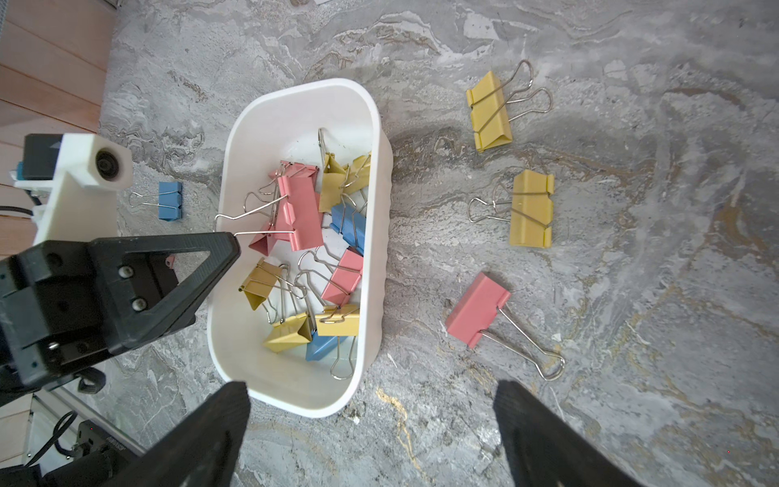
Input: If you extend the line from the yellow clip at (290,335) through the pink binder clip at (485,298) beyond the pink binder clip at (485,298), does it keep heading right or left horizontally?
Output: Right
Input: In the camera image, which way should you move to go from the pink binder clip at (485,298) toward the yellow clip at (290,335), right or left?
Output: Left
